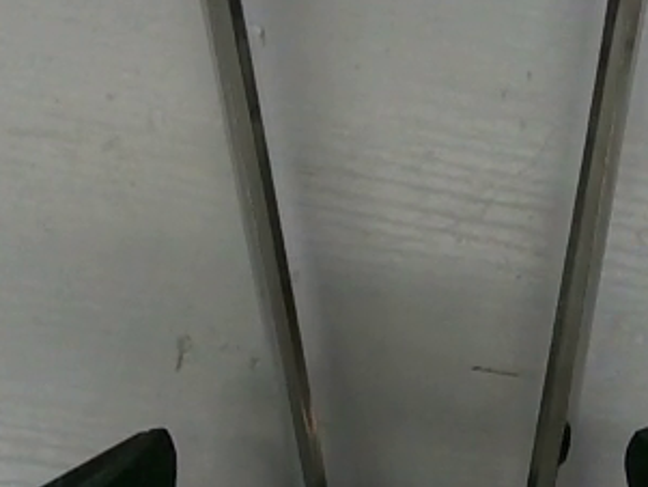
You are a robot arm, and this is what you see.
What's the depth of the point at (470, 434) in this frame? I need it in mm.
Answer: The camera is separated from the point at (470, 434) by 169 mm.
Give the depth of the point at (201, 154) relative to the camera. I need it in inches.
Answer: Seen from the camera, the point at (201, 154) lies at a depth of 7.0 in.
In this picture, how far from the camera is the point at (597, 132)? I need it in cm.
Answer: The point at (597, 132) is at a depth of 17.0 cm.
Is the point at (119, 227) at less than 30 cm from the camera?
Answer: yes
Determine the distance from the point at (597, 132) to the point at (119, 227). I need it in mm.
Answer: Measured point to point, the point at (597, 132) and the point at (119, 227) are 99 mm apart.
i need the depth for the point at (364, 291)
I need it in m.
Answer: The estimated depth of the point at (364, 291) from the camera is 0.173 m.
